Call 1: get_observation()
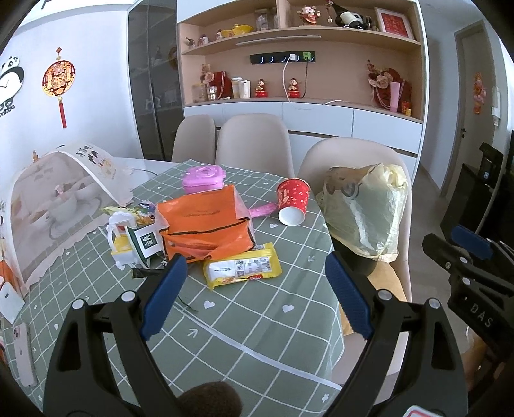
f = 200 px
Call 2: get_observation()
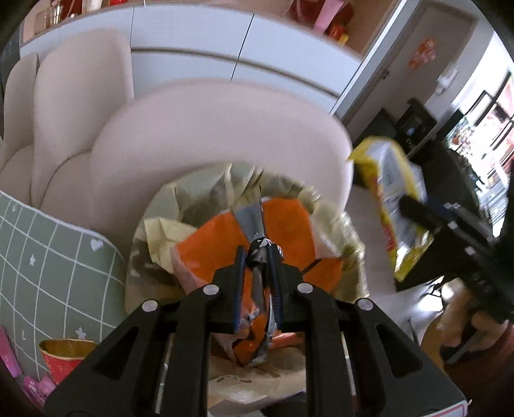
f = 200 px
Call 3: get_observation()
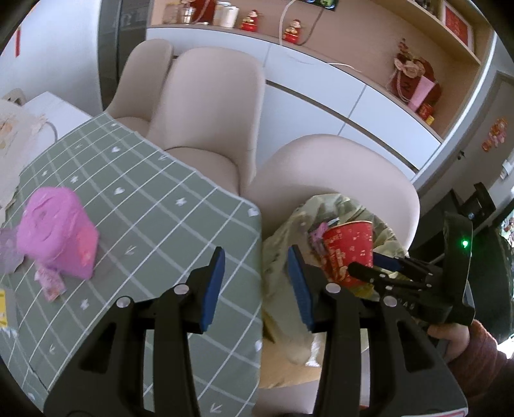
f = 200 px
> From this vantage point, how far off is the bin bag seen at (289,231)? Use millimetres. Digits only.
242
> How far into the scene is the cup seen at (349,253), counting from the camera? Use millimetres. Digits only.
229
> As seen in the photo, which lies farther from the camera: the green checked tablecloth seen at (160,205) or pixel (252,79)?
pixel (252,79)
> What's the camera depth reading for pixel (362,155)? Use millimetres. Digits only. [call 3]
289
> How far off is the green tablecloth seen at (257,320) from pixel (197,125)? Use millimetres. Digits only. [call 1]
1220
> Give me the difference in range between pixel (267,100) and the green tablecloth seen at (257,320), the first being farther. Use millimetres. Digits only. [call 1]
868
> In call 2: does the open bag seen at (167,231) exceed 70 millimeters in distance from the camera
Yes
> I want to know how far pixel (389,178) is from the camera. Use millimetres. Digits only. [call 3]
297
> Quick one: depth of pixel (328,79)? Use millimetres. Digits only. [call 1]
1064
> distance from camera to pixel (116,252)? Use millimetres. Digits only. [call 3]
198
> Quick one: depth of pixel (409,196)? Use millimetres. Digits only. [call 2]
116
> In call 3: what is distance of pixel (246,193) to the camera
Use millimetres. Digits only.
308
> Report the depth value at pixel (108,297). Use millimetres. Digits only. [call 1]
234
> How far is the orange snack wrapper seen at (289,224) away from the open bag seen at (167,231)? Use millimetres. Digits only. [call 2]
101
